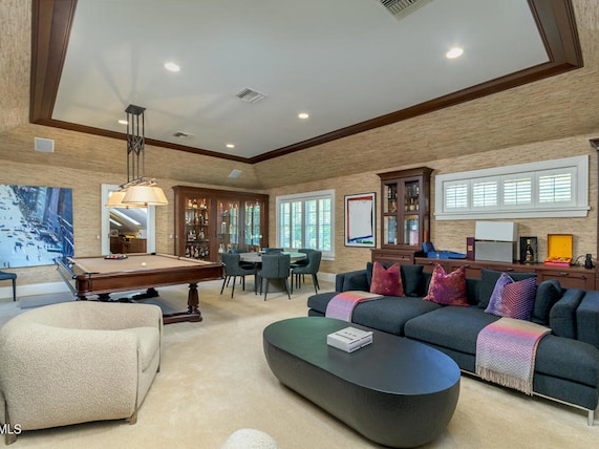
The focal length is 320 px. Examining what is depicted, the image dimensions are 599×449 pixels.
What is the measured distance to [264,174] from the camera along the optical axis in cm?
855

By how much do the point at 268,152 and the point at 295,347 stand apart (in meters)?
5.68

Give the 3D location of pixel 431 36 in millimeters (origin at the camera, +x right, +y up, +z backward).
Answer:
(1215, 1724, -2837)

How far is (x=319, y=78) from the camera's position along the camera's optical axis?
3.73 metres

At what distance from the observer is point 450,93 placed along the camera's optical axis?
408cm

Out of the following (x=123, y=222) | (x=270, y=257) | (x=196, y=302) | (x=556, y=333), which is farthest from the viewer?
(x=123, y=222)

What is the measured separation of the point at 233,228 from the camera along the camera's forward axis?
883cm

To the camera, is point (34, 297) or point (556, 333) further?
point (34, 297)

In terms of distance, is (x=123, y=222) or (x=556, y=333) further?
(x=123, y=222)

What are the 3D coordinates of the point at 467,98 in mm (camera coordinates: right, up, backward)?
(2203, 1654, -4034)

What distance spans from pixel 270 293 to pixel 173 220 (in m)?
3.33

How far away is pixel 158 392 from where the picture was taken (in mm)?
2582

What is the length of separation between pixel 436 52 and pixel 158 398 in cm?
400

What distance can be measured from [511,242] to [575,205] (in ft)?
3.08

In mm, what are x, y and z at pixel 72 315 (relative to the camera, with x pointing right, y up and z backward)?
(-1820, -732, -2620)

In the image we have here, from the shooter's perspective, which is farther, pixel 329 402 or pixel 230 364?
pixel 230 364

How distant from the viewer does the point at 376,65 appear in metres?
3.40

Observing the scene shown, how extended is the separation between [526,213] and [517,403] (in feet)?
10.8

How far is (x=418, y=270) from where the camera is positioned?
4.05 meters

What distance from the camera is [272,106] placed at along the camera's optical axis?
15.2ft

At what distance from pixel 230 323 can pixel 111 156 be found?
4503 millimetres

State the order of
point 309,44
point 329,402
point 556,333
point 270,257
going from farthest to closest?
point 270,257 > point 309,44 > point 556,333 > point 329,402

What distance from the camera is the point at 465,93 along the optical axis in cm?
397
